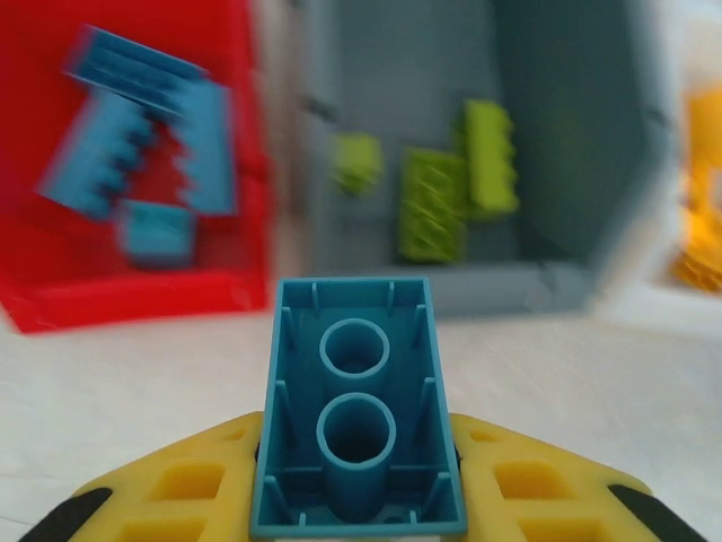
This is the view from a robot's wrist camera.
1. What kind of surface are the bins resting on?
They're on a pale, whitish surface with some faint marks.
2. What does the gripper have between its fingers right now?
It's holding a blue toy building brick, with the hollow underside and two round tubes facing the camera.
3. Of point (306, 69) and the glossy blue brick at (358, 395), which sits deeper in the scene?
Point (306, 69).
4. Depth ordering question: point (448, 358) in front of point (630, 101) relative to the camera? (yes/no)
No.
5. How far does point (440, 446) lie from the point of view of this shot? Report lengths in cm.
7.6 centimeters.
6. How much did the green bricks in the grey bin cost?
The photo can't tell me what the green bricks cost.
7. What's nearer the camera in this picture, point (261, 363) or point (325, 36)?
Point (325, 36).
